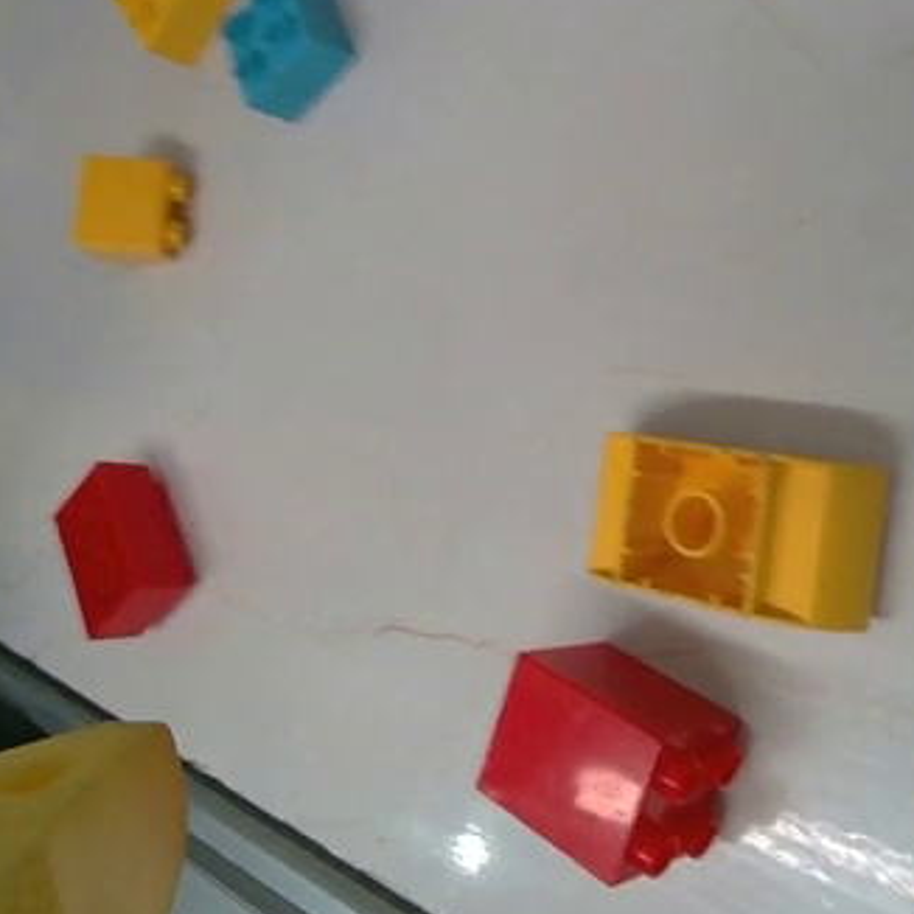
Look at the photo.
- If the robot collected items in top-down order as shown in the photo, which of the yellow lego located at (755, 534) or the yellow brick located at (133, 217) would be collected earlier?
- The yellow brick.
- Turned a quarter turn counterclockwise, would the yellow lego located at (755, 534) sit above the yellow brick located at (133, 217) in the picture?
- Yes.
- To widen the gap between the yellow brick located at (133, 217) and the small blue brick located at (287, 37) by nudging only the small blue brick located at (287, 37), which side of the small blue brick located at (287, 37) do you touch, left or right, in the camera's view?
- Left.
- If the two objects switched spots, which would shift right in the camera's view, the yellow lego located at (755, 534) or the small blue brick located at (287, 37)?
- The small blue brick.
